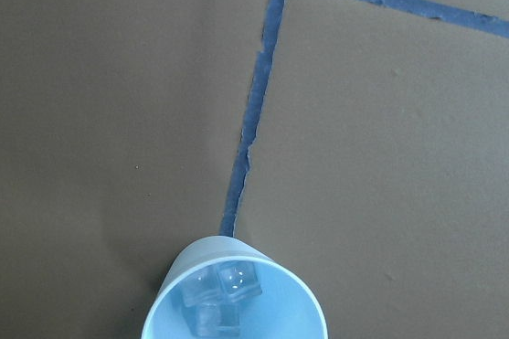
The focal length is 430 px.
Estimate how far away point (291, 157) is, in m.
0.25
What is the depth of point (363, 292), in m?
0.26
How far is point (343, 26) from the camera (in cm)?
24.9
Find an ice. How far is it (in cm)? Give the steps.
Location: (239, 282)
Edge pixels: (221, 284), (256, 275)
Span in pixels = sqrt((256 - 221)**2 + (284 - 275)**2) = 36 px
Real span ~ 2.1 cm
Depth = focal length * real span / span in pixels = 430 * 2.1 / 36 = 25.1 cm
